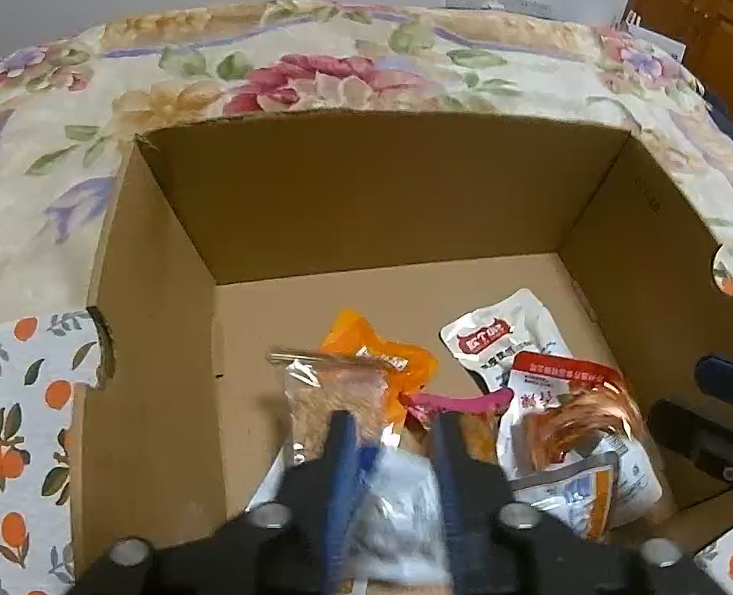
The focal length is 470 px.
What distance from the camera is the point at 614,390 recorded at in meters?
0.226

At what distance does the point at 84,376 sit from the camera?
26.0 cm

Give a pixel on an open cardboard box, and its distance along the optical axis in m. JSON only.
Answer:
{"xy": [372, 199], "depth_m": 0.279}

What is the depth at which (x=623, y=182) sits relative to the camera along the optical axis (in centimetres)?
27.8

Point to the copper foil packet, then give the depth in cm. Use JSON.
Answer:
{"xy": [586, 419], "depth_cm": 21.8}

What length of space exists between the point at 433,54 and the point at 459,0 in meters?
1.059

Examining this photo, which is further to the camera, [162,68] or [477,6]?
[477,6]

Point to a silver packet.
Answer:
(395, 517)

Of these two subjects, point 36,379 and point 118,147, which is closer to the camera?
point 36,379

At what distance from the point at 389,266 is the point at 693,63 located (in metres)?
1.617

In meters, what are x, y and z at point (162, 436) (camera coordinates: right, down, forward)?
(-0.087, 0.058, 0.177)

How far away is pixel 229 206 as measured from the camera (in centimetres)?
25.9

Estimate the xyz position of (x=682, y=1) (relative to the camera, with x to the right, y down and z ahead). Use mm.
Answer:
(1105, -1081, 1131)

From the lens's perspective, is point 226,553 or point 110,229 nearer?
point 226,553

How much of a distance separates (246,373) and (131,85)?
1.597 ft

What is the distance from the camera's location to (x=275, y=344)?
28.8cm

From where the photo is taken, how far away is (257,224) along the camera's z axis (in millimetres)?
275

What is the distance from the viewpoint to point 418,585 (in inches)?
8.15

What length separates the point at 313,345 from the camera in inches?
11.41

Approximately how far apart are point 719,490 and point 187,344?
12.62 inches
